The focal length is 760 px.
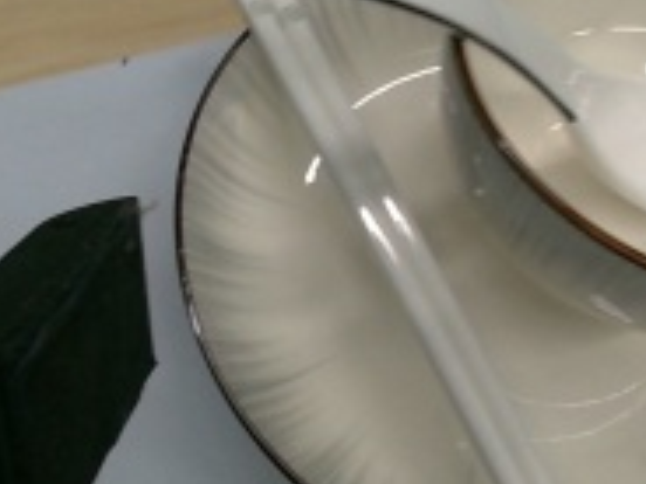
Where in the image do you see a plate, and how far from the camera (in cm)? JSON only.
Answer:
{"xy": [433, 401], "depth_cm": 18.8}

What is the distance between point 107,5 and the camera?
26.6 cm

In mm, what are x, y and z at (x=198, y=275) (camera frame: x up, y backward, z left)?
(-8, -179, 28)

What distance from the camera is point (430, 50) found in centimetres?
22.8

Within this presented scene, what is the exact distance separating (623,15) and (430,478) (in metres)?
0.127

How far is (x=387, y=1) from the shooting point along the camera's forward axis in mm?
140

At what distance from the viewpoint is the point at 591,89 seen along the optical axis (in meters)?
0.181

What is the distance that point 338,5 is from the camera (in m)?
0.217

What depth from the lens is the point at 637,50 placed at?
19.4cm

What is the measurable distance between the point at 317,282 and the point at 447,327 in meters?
0.037

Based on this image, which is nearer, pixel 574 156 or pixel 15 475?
pixel 15 475

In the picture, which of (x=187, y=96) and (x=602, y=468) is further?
(x=187, y=96)

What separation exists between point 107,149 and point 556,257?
134 mm

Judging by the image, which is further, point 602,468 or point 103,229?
point 602,468

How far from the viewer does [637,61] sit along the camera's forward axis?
0.640 ft

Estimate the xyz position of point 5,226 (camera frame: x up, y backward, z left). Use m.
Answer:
(0.004, -0.212, 0.085)

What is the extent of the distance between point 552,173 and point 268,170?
7.6 cm

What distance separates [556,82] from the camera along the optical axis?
166 mm

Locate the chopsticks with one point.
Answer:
(409, 271)
